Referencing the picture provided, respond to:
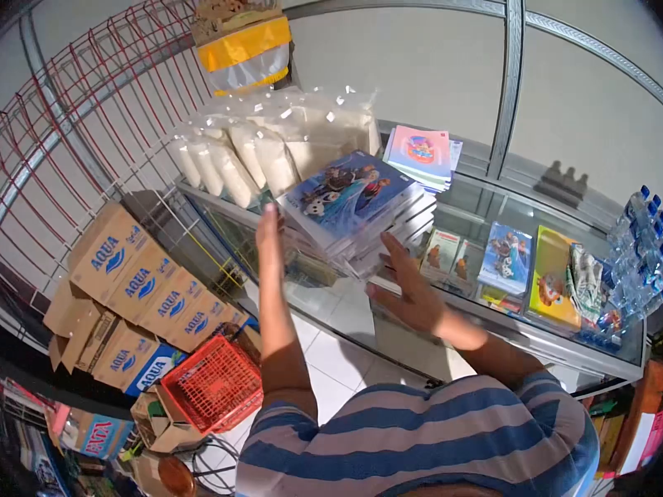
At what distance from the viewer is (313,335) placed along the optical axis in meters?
1.596

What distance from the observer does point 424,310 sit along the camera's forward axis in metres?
0.323

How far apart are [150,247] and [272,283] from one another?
2.465 feet

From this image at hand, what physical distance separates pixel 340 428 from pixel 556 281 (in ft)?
2.136

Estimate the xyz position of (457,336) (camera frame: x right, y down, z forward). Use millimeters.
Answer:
(176, 124, 312)

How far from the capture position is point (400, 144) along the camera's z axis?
0.619m

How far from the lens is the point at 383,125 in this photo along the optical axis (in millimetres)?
1251

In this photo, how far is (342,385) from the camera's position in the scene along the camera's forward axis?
1.333 meters

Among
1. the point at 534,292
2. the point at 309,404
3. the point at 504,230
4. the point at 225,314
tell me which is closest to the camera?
the point at 309,404

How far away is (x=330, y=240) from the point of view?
15.22 inches

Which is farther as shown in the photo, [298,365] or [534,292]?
[534,292]

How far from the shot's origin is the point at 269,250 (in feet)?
1.397

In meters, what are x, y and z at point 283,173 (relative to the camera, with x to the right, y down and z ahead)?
(-0.115, -0.180, 0.586)

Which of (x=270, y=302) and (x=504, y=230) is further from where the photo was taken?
(x=504, y=230)

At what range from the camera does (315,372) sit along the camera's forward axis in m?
1.386

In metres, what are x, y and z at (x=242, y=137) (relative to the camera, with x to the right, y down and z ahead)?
(-0.247, -0.304, 0.627)

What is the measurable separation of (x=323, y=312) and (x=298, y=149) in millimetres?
1169

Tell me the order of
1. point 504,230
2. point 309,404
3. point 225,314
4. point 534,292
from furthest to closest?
point 225,314 → point 504,230 → point 534,292 → point 309,404

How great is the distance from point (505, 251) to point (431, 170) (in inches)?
13.24

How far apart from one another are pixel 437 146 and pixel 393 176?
27.9 cm

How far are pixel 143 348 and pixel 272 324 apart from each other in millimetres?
989

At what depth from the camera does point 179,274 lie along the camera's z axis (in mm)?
999
